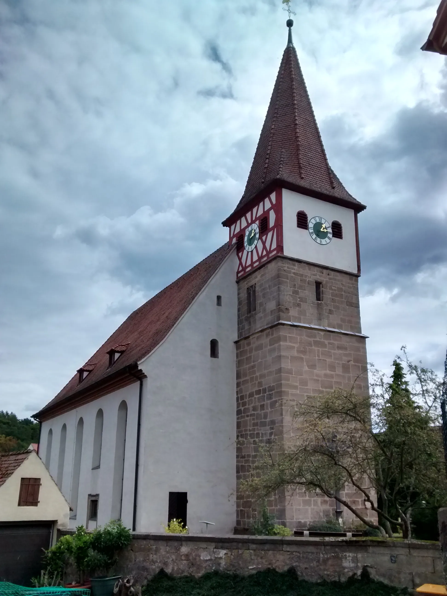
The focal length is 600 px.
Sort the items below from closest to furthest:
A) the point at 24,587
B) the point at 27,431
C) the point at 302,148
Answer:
the point at 24,587
the point at 302,148
the point at 27,431

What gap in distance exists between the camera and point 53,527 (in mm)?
14062

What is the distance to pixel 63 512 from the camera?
560 inches

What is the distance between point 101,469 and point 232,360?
240 inches

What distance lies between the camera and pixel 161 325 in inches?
848

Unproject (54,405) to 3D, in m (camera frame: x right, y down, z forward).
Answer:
(-7.78, 4.97, 27.78)

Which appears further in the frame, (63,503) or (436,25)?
(63,503)

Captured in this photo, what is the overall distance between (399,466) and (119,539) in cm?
577

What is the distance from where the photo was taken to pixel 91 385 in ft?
74.4

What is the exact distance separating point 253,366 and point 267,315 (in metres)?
1.70

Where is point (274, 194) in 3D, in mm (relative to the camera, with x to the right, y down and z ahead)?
(1708, -3458, 20141)

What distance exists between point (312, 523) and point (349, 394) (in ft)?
19.4

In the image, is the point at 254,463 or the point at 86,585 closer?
the point at 86,585

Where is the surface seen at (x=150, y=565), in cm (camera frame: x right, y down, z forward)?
(-143, 523, 1178)

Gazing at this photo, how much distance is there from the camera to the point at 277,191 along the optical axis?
20031 mm

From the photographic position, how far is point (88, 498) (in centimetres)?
2198

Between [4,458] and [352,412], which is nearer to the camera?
[352,412]

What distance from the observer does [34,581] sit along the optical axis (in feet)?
41.7

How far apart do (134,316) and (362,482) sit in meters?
16.5

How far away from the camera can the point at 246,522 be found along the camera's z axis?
18359mm

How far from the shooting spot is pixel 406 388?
45.0 feet

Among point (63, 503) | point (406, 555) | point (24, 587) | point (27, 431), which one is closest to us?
point (406, 555)

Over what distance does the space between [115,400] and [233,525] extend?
5.89 meters
